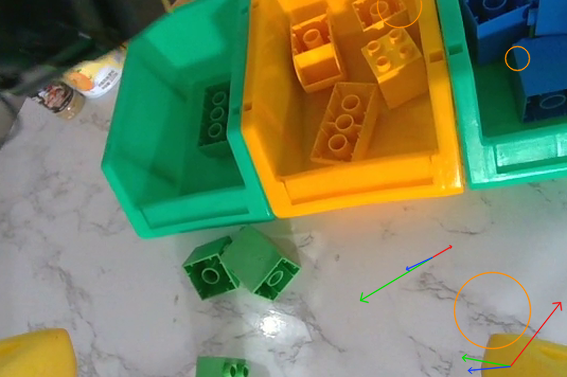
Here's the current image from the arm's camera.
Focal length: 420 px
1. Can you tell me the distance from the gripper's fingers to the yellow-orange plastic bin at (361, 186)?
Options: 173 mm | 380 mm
173 mm
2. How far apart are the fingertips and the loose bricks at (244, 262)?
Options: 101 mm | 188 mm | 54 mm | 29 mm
188 mm
